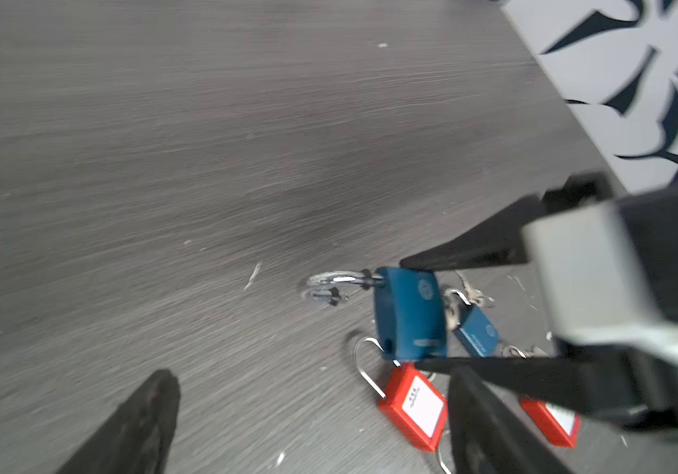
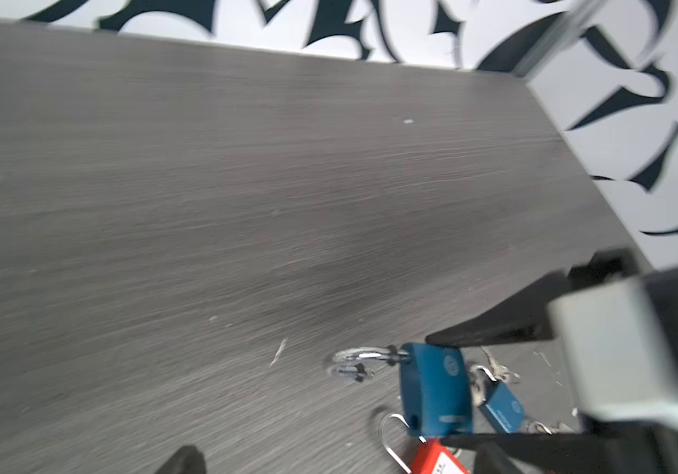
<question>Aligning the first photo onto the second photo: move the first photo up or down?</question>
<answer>down</answer>
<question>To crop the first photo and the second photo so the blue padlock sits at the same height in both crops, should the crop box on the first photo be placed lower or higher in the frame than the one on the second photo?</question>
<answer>higher</answer>
